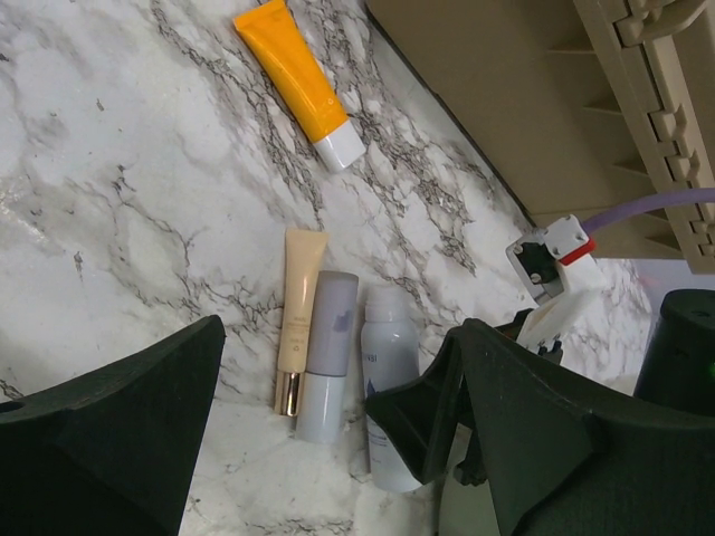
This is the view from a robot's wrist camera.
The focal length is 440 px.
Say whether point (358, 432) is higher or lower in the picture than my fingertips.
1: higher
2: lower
2: lower
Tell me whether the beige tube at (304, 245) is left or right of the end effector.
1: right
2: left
2: left
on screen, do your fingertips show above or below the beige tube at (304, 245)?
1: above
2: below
2: below
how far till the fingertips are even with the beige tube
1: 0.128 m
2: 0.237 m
1: 0.128 m
